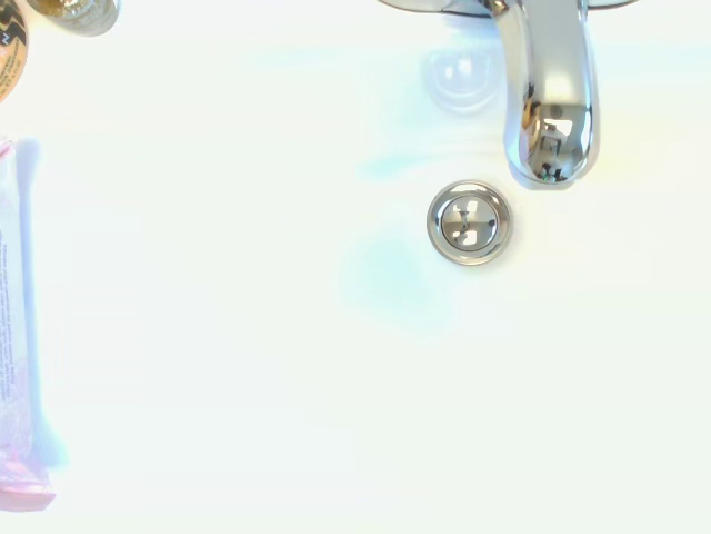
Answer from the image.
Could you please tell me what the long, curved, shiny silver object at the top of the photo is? It is the spout of a chrome faucet.
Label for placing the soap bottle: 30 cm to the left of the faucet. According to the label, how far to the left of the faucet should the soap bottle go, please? 30 cm
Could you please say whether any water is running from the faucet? No, no water can be seen running from the faucet.
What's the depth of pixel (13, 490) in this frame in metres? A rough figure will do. Approx. 0.44 metres.
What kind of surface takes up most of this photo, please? It is a bright white, smooth surface, which looks like a sink.
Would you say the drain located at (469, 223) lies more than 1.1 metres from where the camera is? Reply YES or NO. NO.
